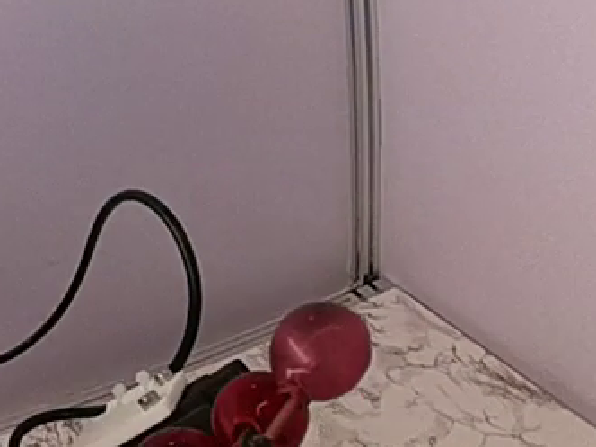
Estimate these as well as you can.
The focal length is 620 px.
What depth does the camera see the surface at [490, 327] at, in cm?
The surface at [490, 327] sits about 75.0 centimeters away.
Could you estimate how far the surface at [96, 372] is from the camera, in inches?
I'd say 30.0 inches.
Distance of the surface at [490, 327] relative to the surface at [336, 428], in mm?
That's roughly 238 millimeters.
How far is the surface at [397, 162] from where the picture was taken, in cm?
82.7 centimeters.
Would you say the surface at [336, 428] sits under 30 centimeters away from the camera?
no
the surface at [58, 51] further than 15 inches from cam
yes
